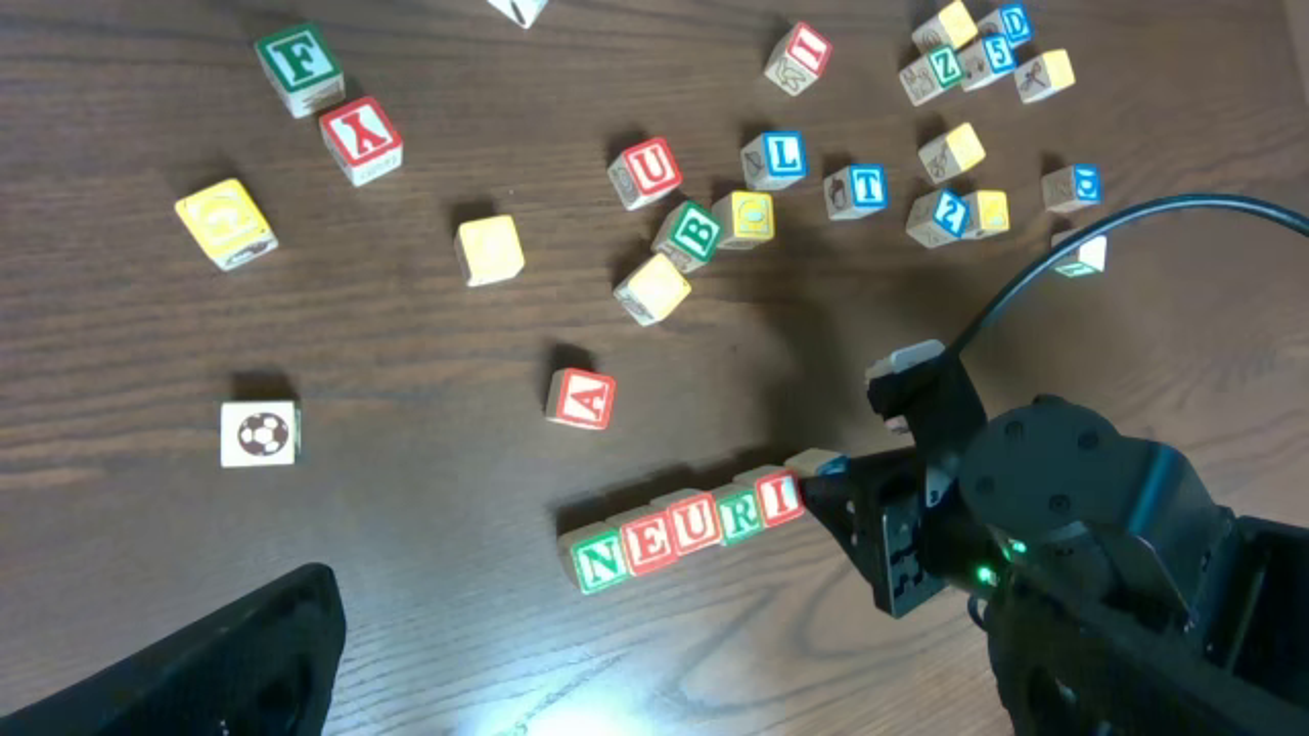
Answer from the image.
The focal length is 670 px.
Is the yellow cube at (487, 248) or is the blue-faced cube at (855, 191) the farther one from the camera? the blue-faced cube
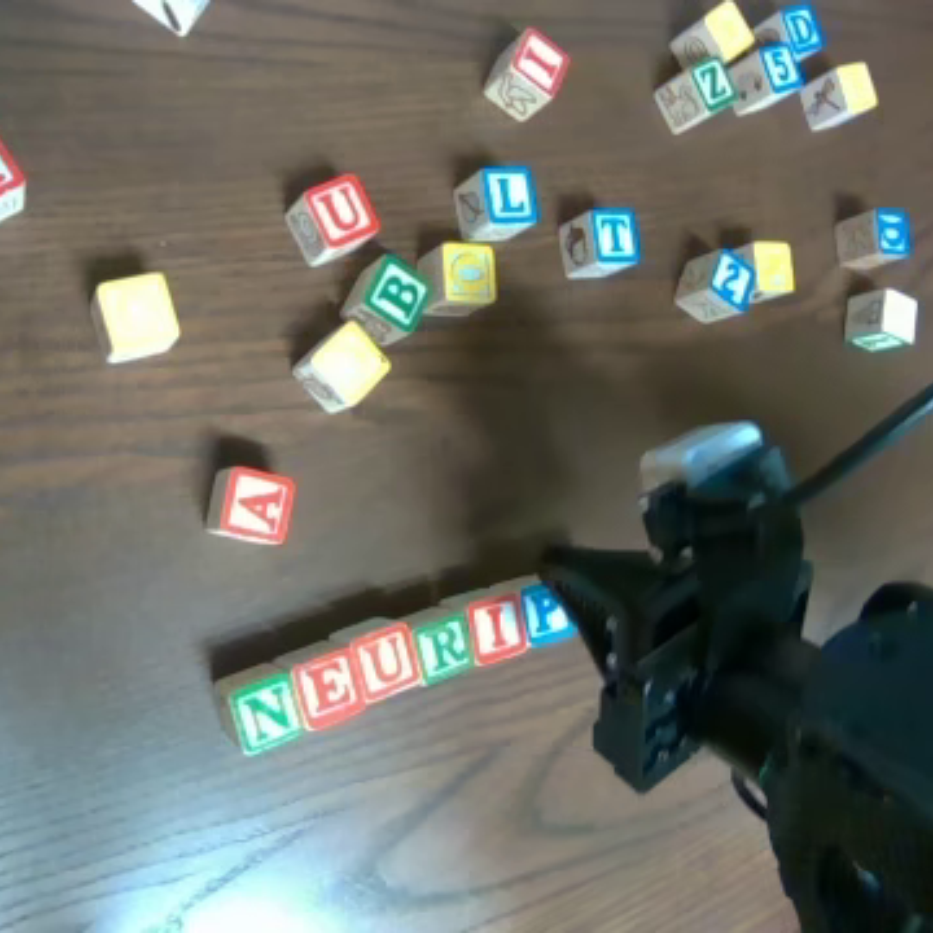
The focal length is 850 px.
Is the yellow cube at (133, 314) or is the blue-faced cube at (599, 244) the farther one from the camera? the blue-faced cube
